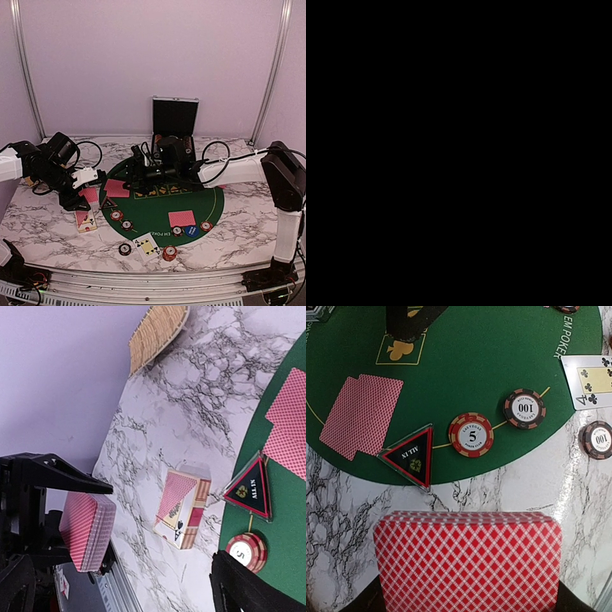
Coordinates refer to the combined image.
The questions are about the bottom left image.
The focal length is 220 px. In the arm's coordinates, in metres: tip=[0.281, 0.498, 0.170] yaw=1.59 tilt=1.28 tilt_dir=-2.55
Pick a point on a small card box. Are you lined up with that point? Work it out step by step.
Small card box: pixel (182, 507)
Going straight down, the gripper lands at: (268, 549)
Offset right in the image ≈ -0.095 m
Offset up in the image ≈ 0.066 m
Image right, in the arm's axes = (cos(yaw), sin(yaw)) = (cos(1.59), sin(1.59)) = (-0.019, 1.000)
Image up, in the arm's axes = (-sin(yaw), cos(yaw)) = (-1.000, -0.019)
Move = offset right × image right + offset up × image up = -0.095 × (-0.019, 1.000) + 0.066 × (-1.000, -0.019) = (-0.064, -0.096) m
Goal = tip + move = (0.281, 0.498) + (-0.064, -0.096) = (0.217, 0.402) m
Length of the move = √((-0.064)² + (-0.096)²) = 0.115 m
Lined up (within 0.02 m)? 0.115 ≥ 0.02, so no
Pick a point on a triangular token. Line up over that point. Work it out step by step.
Triangular token: pixel (251, 488)
Going straight down, the gripper lands at: (268, 549)
Offset right in the image ≈ -0.005 m
Offset up in the image ≈ 0.061 m
Image right, in the arm's axes = (cos(yaw), sin(yaw)) = (cos(1.59), sin(1.59)) = (-0.019, 1.000)
Image up, in the arm's axes = (-sin(yaw), cos(yaw)) = (-1.000, -0.019)
Move = offset right × image right + offset up × image up = -0.005 × (-0.019, 1.000) + 0.061 × (-1.000, -0.019) = (-0.061, -0.006) m
Goal = tip + move = (0.281, 0.498) + (-0.061, -0.006) = (0.220, 0.492) m
Length of the move = √((-0.061)² + (-0.006)²) = 0.061 m
Already lined up (within 0.02 m)? 0.061 ≥ 0.02, so no
